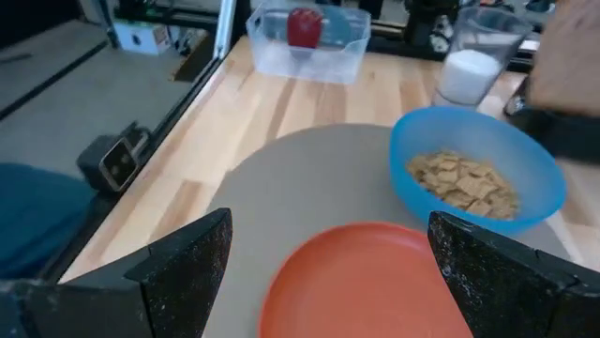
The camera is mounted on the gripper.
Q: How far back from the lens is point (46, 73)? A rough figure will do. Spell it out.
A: Two hundred thirteen centimetres.
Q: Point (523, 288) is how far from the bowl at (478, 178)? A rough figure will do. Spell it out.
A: Thirty-one centimetres.
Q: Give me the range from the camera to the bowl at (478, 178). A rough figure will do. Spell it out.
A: Thirty-four centimetres.
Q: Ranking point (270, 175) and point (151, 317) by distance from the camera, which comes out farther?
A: Point (270, 175).
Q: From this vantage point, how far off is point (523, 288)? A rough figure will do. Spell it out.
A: Seven centimetres.
